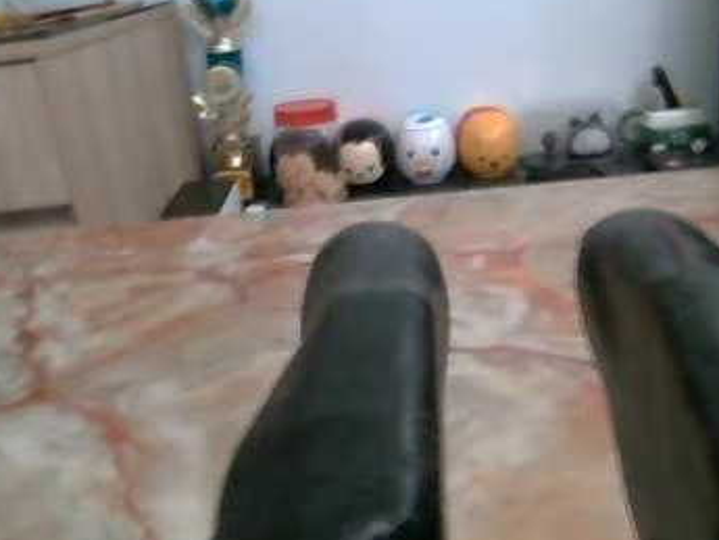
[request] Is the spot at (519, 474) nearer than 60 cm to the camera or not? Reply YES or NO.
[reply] YES
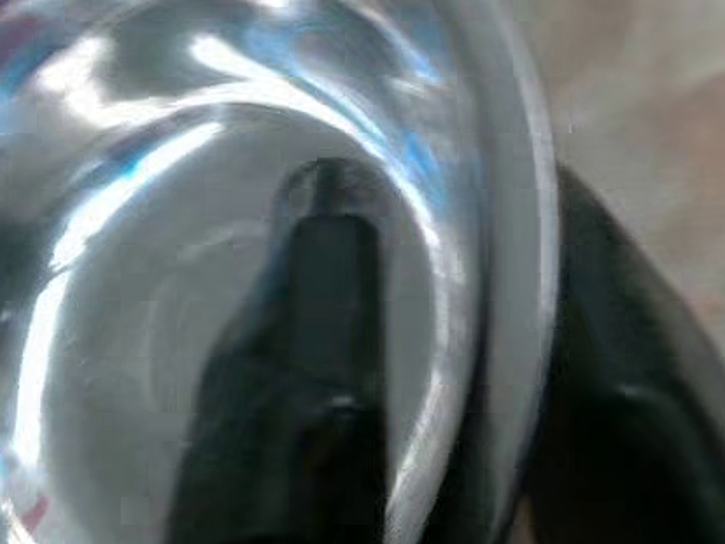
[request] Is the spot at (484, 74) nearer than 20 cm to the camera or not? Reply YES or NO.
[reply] YES
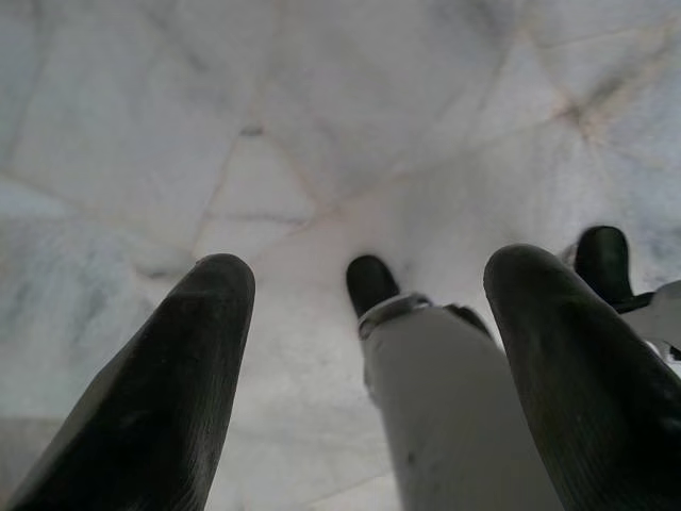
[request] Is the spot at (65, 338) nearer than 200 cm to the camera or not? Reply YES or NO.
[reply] YES
